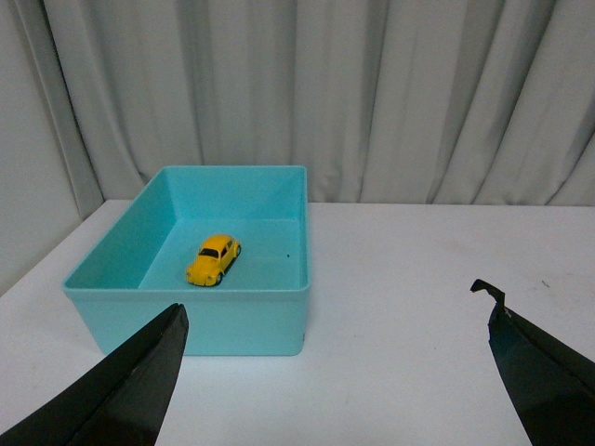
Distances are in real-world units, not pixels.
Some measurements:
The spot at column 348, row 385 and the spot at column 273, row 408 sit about 7.8cm from each other.
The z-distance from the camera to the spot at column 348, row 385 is 37.0cm.
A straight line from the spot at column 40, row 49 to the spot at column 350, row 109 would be 47.6cm long.
